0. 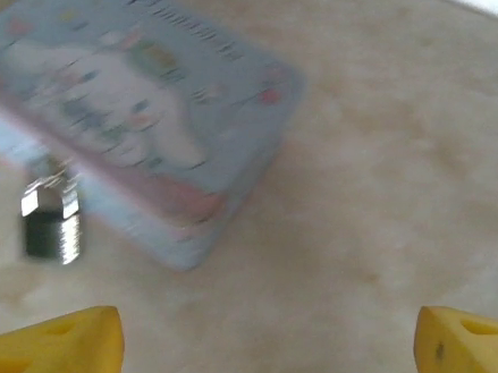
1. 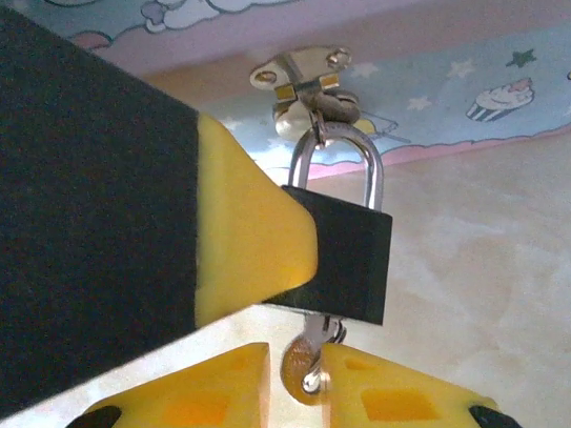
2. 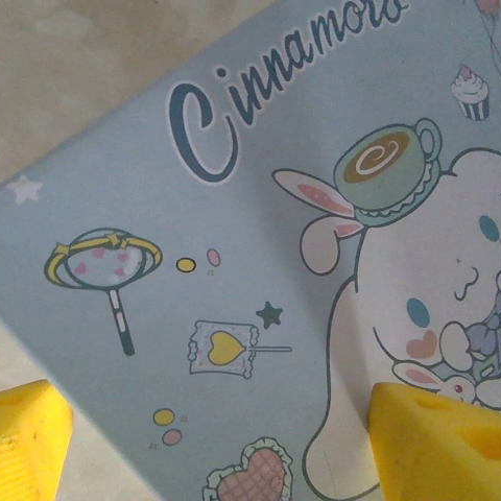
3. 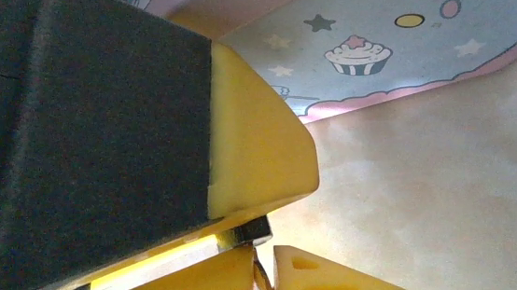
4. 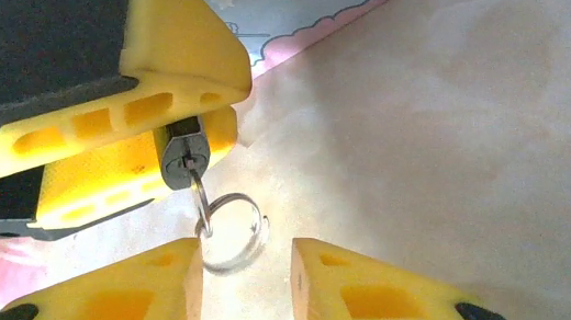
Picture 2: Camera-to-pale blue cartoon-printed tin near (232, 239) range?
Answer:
The depth is 8.8cm.
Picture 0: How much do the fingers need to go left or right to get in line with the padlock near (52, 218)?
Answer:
I'd say 11.8cm to the left.
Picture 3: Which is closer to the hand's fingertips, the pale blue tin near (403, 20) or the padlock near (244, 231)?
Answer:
The padlock is closer.
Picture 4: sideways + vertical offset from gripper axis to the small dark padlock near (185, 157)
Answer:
Move 1.6cm to the left and 1.0cm up to align with the small dark padlock near (185, 157).
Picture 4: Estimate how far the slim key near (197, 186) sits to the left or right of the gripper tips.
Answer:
Approximately 1.4cm to the left.
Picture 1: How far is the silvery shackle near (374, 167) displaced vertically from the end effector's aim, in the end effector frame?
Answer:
You need 3.3cm up.
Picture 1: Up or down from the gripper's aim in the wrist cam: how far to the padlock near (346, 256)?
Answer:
1.9cm up relative to the gripper axis.
